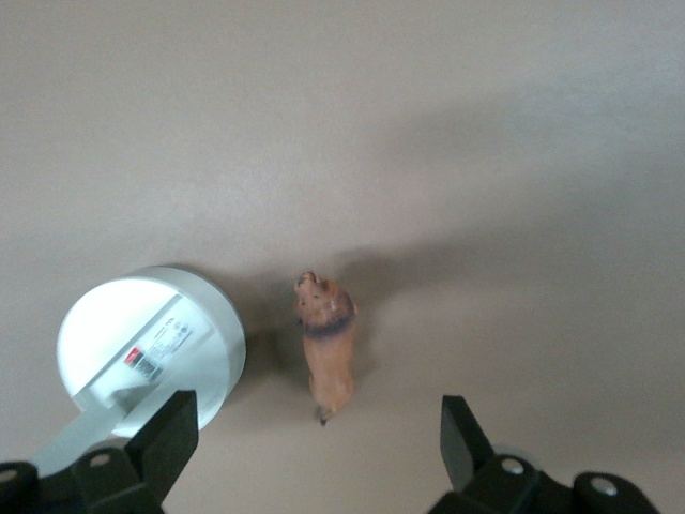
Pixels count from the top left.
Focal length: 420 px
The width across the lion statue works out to 1.2 inches.
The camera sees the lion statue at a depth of 9.1 inches.
